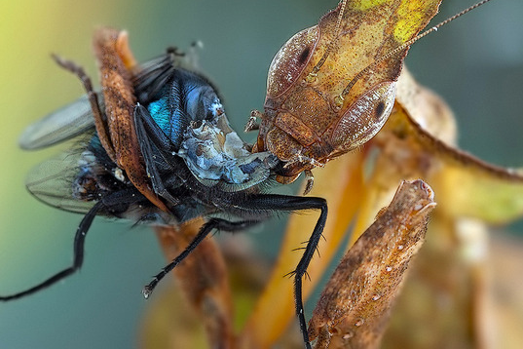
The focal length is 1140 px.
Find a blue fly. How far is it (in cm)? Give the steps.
Location: (171, 169)
Opposite edges: (19, 142), (323, 201)
Apparent size = sqrt((323 - 19)^2 + (201 - 142)^2) = 310 px
True size: about 1.1 cm
Depth = focal length * true size / apparent size = 1140 * 1.1 / 310 = 4.0 cm
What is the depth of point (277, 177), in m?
0.039
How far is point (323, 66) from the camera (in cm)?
3.7
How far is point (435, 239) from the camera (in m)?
0.050
